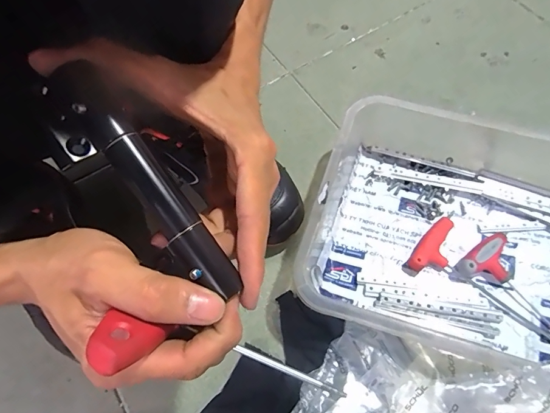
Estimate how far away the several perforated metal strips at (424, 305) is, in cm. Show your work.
Endpoints: (362, 282), (503, 321)
Actual size ≈ 16.3 cm
Size in pixels = √((503 − 362)² + (321 − 282)²) = 146 px
Focal length ≈ 370 px
Depth = focal length × actual size ÷ size in pixels = 370 × 16.3 ÷ 146 = 41.3 cm
